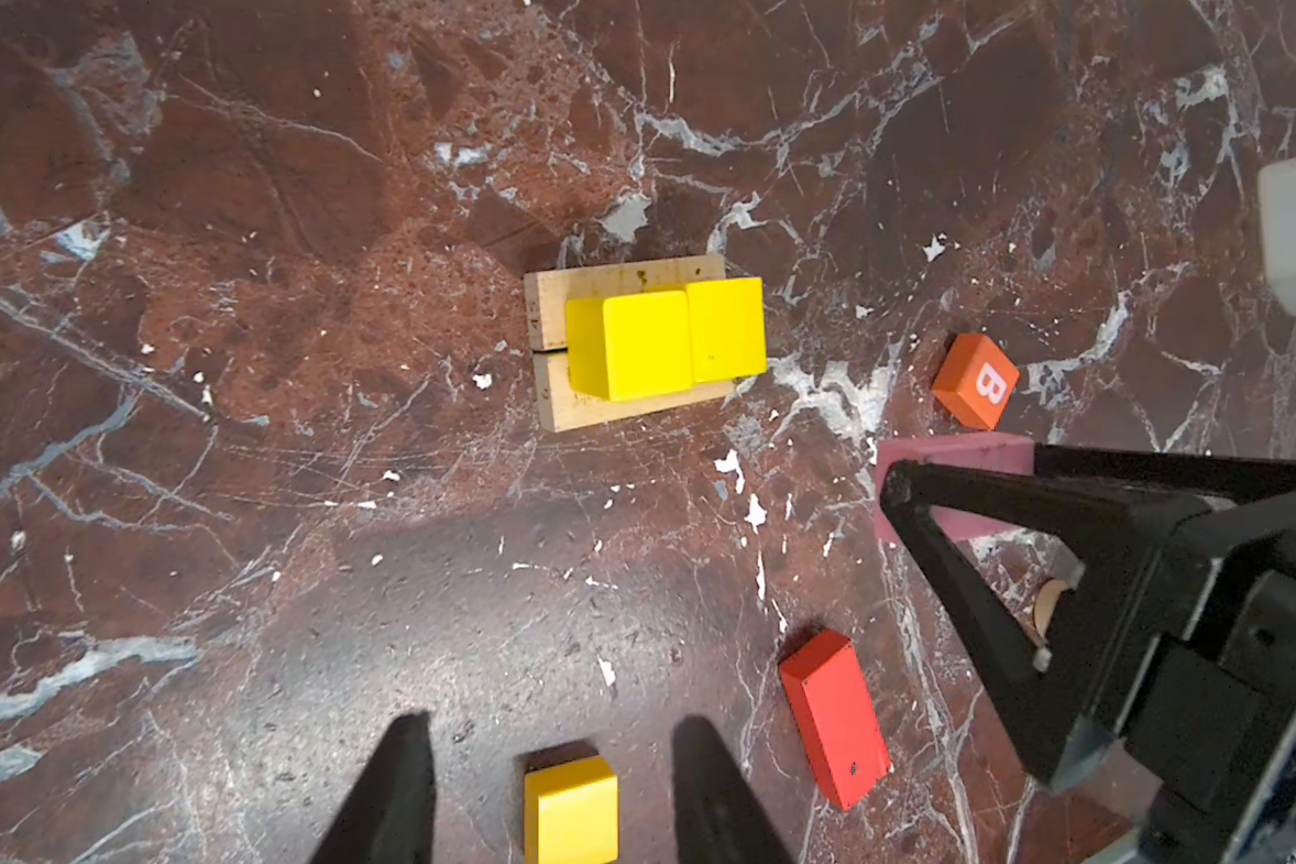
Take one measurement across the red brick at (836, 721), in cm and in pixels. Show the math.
True span ≈ 6.6 cm
Opposite edges: (808, 639), (863, 797)
Span in pixels = sqrt((863 - 808)^2 + (797 - 639)^2) = 167 px
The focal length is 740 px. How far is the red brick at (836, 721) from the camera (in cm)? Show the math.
Distance = focal length * true span / span in pixels = 740 * 6.6 / 167 = 29.2 cm
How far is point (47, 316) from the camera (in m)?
0.206
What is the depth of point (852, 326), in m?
0.321
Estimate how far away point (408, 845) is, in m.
0.077
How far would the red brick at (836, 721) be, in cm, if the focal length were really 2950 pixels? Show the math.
Distance = focal length * true span / span in pixels = 2950 * 6.6 / 167 = 116.6 cm
